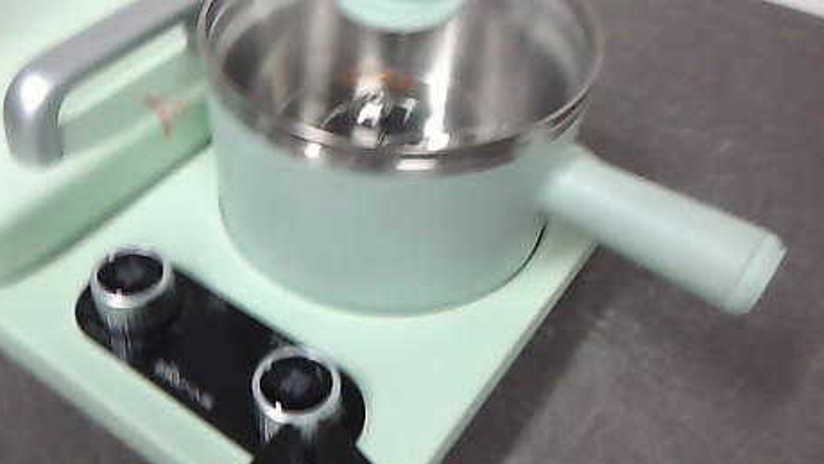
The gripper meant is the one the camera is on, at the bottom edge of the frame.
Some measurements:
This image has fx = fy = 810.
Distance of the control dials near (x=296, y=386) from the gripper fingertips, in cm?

About 17.0 cm.

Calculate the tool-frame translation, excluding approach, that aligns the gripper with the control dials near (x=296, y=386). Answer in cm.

0.4 cm to the left; 7.8 cm down.

